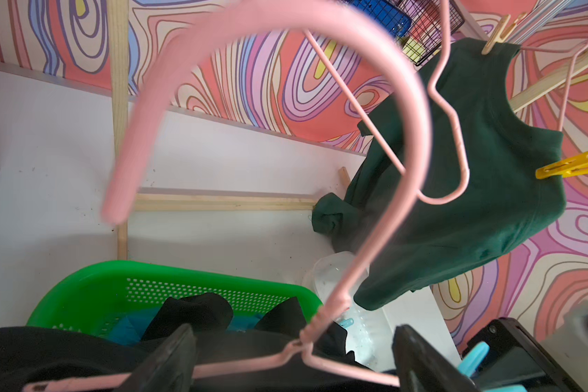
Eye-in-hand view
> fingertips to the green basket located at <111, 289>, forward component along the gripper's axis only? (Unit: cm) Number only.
15.3
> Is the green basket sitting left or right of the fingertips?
left
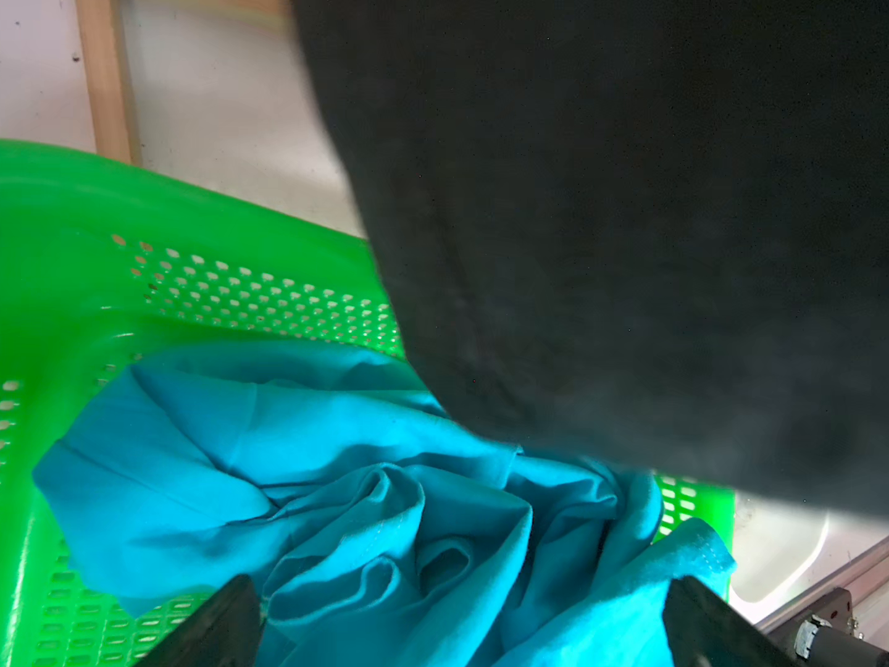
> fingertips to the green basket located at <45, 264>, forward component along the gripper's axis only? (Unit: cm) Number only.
6.3
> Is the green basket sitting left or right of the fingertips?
left
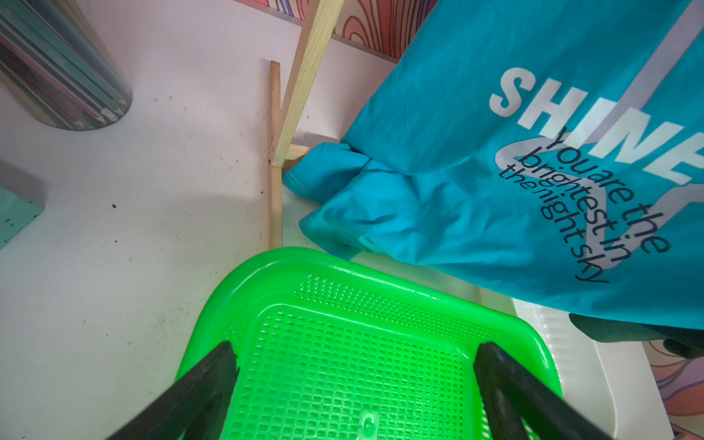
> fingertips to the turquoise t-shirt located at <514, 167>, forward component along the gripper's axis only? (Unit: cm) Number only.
14.7
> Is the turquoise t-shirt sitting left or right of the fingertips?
right
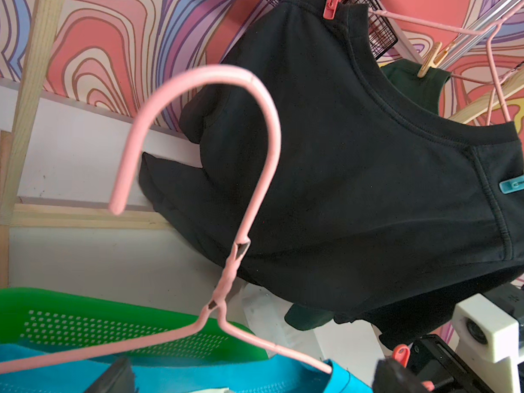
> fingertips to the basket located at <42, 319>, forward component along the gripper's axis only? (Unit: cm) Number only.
15.7
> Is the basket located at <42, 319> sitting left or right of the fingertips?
left
